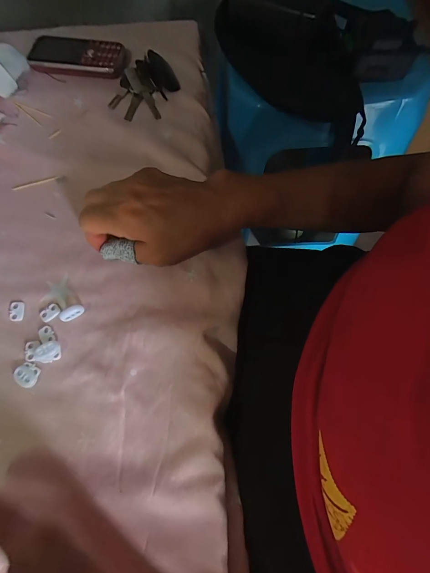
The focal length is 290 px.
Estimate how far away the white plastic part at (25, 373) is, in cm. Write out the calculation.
Edge pixels: (13, 374), (40, 373)
Actual size parallel to the image plane ≈ 2.4 cm
Size in pixels = √((40 − 13)² + (374 − 373)²) = 27 px
Depth = focal length × actual size / size in pixels = 290 × 2.4 / 27 = 25.8 cm
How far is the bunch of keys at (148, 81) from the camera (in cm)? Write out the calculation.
Edge pixels: (164, 59), (124, 120)
Actual size parallel to the image plane ≈ 9.0 cm
Size in pixels = √((164 − 124)² + (120 − 59)²) = 73 px
Depth = focal length × actual size / size in pixels = 290 × 9.0 / 73 = 35.8 cm
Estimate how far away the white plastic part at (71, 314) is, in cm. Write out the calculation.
Edge pixels: (59, 318), (83, 307)
Actual size parallel to the image plane ≈ 2.6 cm
Size in pixels = √((83 − 59)² + (318 − 307)²) = 26 px
Depth = focal length × actual size / size in pixels = 290 × 2.6 / 26 = 29.0 cm
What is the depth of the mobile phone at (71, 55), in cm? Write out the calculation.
Edge pixels: (28, 53), (127, 62)
Actual size parallel to the image plane ≈ 13.0 cm
Size in pixels = √((127 − 28)² + (62 − 53)²) = 99 px
Depth = focal length × actual size / size in pixels = 290 × 13.0 / 99 = 38.1 cm
